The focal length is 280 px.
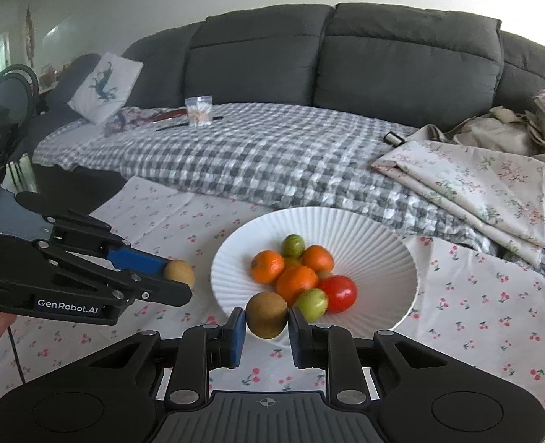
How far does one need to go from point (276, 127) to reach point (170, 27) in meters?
1.161

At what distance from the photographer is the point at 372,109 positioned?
0.761 metres

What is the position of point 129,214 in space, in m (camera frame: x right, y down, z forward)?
(-0.258, -0.016, 0.473)

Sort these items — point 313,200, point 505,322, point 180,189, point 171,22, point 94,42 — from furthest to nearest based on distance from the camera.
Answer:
point 94,42 → point 171,22 → point 180,189 → point 313,200 → point 505,322

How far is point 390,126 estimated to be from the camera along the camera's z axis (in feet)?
2.305

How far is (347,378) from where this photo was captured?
62mm

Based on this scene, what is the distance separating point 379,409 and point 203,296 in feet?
0.905

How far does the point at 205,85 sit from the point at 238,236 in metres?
0.928

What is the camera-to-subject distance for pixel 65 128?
1.126 meters

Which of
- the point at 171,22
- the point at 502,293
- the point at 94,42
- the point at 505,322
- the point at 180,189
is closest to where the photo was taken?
the point at 505,322

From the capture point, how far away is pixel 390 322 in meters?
0.217

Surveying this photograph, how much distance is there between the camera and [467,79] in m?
0.589

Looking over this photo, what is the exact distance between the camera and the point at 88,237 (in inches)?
6.96

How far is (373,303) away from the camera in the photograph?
256mm

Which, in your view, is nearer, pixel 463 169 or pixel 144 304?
pixel 144 304

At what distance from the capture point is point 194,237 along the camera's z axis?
0.398 metres

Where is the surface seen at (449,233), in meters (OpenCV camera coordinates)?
(0.235, 0.011, 0.327)

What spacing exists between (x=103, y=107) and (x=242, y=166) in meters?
1.101

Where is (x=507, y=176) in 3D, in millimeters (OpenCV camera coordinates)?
(410, -89, 370)

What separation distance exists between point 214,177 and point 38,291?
0.414 m

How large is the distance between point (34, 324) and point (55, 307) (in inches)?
11.16

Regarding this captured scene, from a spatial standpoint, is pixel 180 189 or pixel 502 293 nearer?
pixel 502 293
